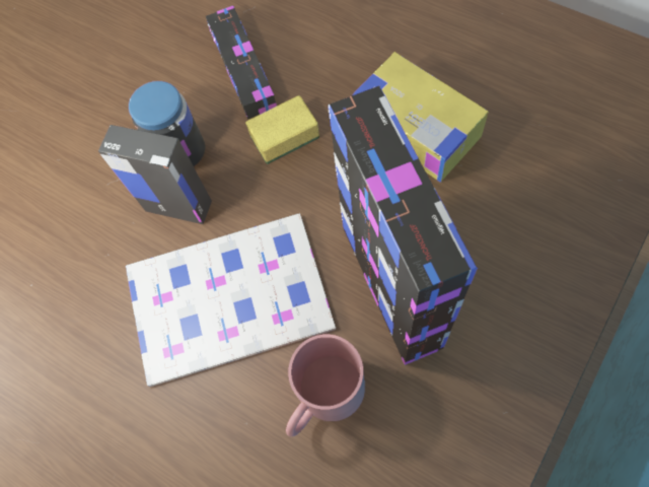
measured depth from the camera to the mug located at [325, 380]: 78.5 cm
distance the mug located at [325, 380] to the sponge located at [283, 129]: 35.0 cm
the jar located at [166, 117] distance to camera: 80.8 cm
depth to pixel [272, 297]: 82.6 cm
